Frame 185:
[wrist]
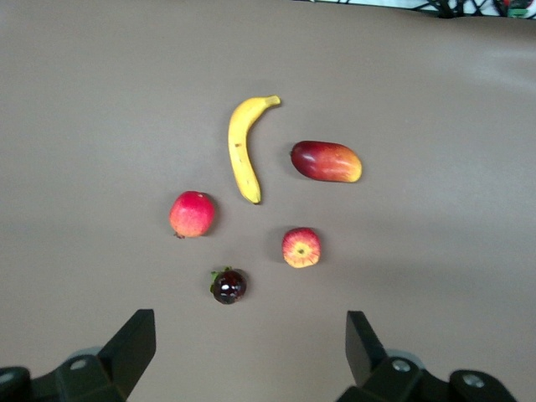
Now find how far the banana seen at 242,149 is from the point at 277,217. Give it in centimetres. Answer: 14.0
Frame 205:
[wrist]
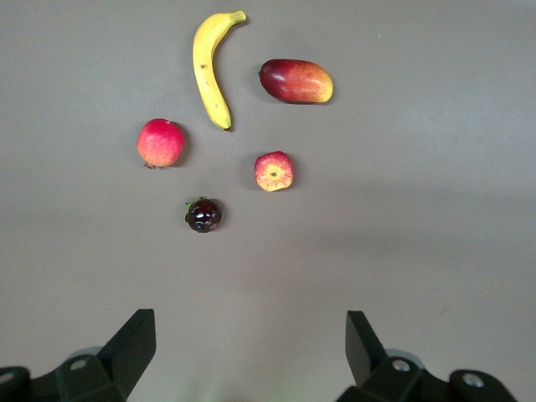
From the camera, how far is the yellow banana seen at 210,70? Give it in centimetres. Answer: 52.8
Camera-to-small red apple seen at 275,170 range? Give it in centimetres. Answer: 52.5
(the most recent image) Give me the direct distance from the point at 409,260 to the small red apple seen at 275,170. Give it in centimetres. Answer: 32.0
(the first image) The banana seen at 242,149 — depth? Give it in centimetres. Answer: 55.6
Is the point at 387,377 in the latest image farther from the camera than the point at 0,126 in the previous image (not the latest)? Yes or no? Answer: No
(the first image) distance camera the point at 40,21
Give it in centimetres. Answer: 60.5
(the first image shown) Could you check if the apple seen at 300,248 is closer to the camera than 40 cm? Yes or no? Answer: No
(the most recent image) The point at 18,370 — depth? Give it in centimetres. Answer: 10.9
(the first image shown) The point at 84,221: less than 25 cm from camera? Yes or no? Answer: No
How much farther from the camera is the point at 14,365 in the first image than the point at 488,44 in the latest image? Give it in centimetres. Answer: 11.3
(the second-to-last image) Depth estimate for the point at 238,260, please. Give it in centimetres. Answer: 60.8
